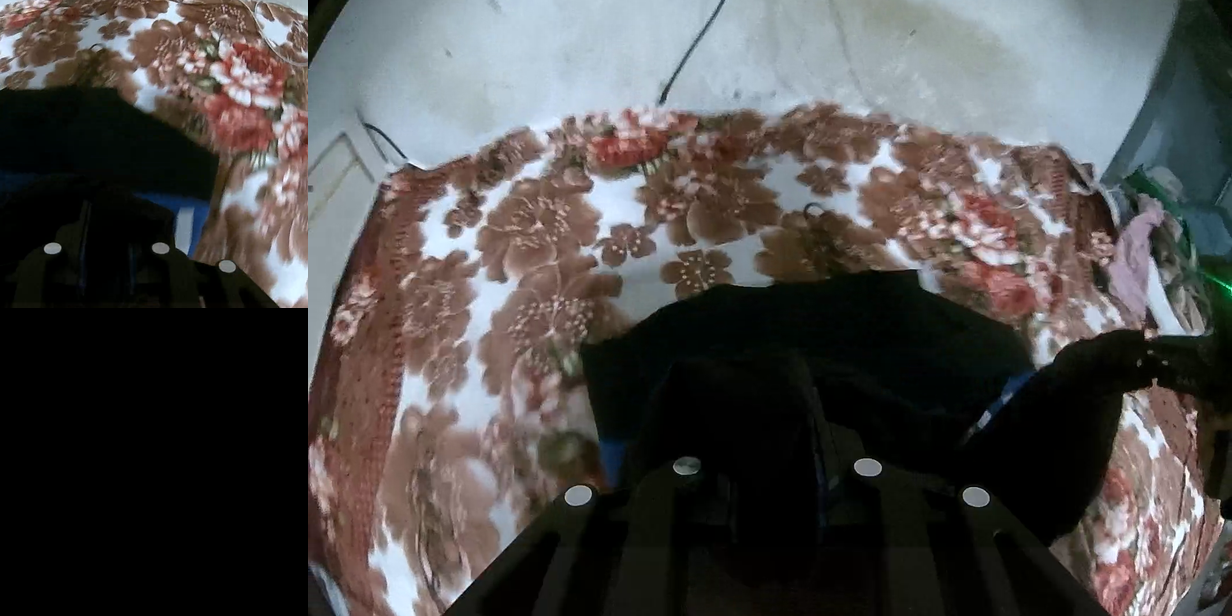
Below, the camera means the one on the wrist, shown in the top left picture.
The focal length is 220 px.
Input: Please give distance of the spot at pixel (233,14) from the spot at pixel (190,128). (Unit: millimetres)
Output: 342 millimetres or so.
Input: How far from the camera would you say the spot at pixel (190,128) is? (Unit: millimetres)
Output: Looks like 373 millimetres.
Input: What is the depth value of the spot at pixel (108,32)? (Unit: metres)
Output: About 0.468 metres.
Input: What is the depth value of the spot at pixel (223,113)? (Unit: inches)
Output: It's roughly 15.4 inches from the lens.
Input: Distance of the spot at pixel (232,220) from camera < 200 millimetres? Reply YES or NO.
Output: NO
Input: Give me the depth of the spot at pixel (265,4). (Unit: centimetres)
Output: Its depth is about 42.3 centimetres.
